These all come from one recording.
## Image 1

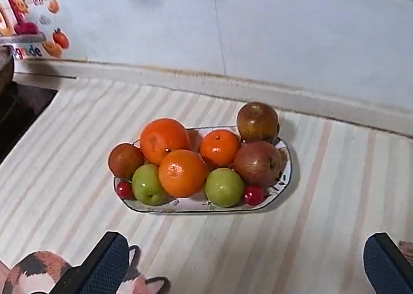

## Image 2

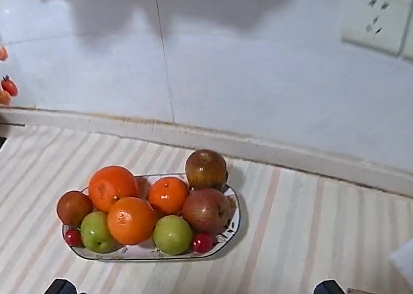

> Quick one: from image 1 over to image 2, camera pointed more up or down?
up
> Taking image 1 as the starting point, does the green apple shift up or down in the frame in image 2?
down
